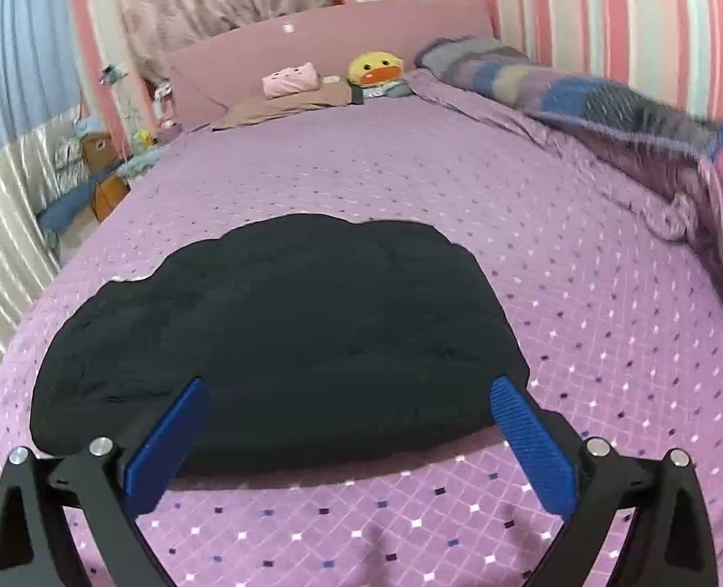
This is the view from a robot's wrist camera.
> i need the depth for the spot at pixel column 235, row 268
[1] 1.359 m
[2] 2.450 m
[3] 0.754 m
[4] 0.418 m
[4] 0.418 m
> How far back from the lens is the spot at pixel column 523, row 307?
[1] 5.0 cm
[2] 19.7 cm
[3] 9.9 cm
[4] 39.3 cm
[4] 39.3 cm
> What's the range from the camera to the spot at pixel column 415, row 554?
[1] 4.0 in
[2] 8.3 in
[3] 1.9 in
[2] 8.3 in
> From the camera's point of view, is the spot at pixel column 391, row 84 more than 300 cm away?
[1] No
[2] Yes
[1] No
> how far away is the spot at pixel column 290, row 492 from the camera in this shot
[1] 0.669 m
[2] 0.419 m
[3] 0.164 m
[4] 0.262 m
[4] 0.262 m
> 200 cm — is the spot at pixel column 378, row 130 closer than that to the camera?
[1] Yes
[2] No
[1] Yes
